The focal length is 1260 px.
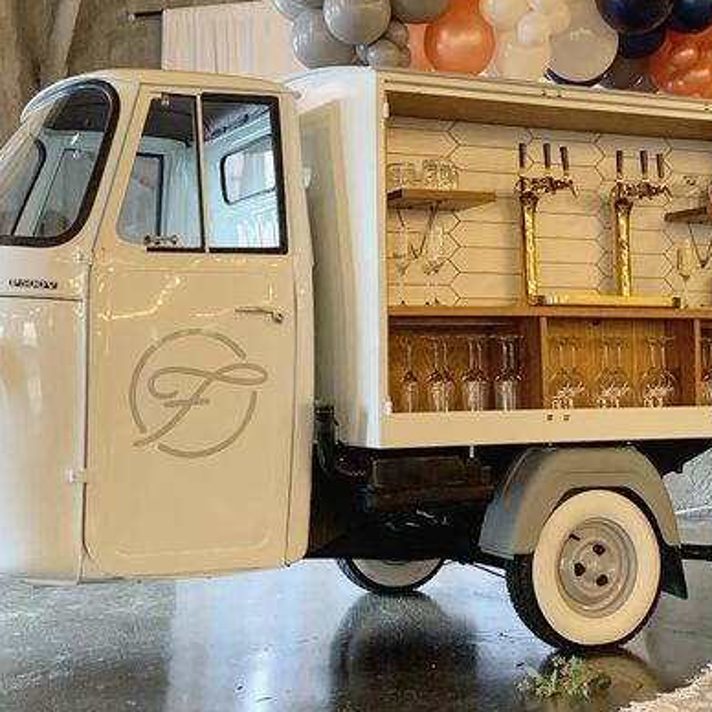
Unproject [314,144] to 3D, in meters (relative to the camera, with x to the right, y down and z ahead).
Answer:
(-0.13, -0.68, 4.00)

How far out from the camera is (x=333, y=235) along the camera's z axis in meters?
3.90

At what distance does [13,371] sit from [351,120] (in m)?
1.23

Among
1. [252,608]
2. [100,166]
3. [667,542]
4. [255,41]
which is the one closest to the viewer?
[100,166]

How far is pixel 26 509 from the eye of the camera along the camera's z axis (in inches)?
139

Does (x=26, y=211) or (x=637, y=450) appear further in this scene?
(x=637, y=450)

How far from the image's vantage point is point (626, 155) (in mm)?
4599

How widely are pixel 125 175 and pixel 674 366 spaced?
2.15m

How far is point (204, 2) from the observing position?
8.53m

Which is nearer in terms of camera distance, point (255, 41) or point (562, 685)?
point (562, 685)

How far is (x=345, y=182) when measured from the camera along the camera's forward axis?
3815mm

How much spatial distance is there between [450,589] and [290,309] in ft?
6.85

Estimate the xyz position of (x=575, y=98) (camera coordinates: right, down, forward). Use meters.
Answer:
(0.72, -0.84, 4.04)

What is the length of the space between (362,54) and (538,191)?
2.73 ft

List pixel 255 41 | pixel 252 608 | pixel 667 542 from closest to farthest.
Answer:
pixel 667 542 < pixel 252 608 < pixel 255 41

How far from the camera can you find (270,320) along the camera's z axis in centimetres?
369

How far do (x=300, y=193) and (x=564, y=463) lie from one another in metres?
1.22

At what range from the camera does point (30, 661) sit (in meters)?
4.16

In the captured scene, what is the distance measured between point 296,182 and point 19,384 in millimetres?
997

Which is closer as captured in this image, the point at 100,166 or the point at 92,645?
the point at 100,166

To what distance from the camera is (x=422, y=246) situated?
427 cm

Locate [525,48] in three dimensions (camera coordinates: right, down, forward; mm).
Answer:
(560, -1013, 4070)

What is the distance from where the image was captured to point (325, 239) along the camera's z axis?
12.9 feet
